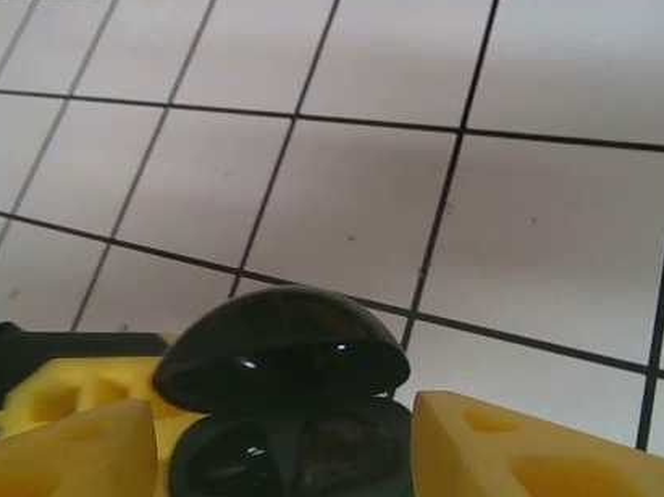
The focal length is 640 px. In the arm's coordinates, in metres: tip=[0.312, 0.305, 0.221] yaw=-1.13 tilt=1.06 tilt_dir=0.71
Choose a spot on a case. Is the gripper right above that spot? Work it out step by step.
Case: pixel (291, 463)
Going straight down, the gripper lands at: (323, 448)
Offset right in the picture ≈ -0.006 m
Offset up in the picture ≈ -0.001 m
Picture right, in the arm's axes = (cos(yaw), sin(yaw)) = (cos(-1.13), sin(-1.13)) = (0.427, -0.904)
Picture up, in the arm's axes = (-sin(yaw), cos(yaw)) = (0.904, 0.427)
Move = offset right × picture right + offset up × picture up = -0.006 × (0.427, -0.904) + (-0.001) × (0.904, 0.427) = (-0.003, 0.005) m
Target = tip + move = (0.312, 0.305) + (-0.003, 0.005) = (0.309, 0.310) m
Distance to move = √((-0.003)² + 0.005²) = 0.006 m
Lined up (within 0.02 m)? 0.006 < 0.02, so yes
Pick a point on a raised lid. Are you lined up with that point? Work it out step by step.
Raised lid: pixel (283, 359)
Going straight down, the gripper lands at: (323, 448)
Offset right in the picture ≈ -0.004 m
Offset up in the picture ≈ 0.014 m
Picture right, in the arm's axes = (cos(yaw), sin(yaw)) = (cos(-1.13), sin(-1.13)) = (0.427, -0.904)
Picture up, in the arm's axes = (-sin(yaw), cos(yaw)) = (0.904, 0.427)
Move = offset right × picture right + offset up × picture up = -0.004 × (0.427, -0.904) + 0.014 × (0.904, 0.427) = (0.011, 0.010) m
Target = tip + move = (0.312, 0.305) + (0.011, 0.010) = (0.323, 0.315) m
Distance to move = √(0.011² + 0.010²) = 0.015 m
Lined up (within 0.02 m)? 0.015 < 0.02, so yes
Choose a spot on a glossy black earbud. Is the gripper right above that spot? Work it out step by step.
Glossy black earbud: pixel (239, 455)
Going straight down, the gripper lands at: (323, 448)
Offset right in the picture ≈ -0.017 m
Offset up in the picture ≈ 0.000 m
Picture right, in the arm's axes = (cos(yaw), sin(yaw)) = (cos(-1.13), sin(-1.13)) = (0.427, -0.904)
Picture up, in the arm's axes = (-sin(yaw), cos(yaw)) = (0.904, 0.427)
Move = offset right × picture right + offset up × picture up = -0.017 × (0.427, -0.904) + 0.000 × (0.904, 0.427) = (-0.007, 0.015) m
Target = tip + move = (0.312, 0.305) + (-0.007, 0.015) = (0.305, 0.320) m
Distance to move = √((-0.007)² + 0.015²) = 0.017 m
Lined up (within 0.02 m)? 0.017 < 0.02, so yes
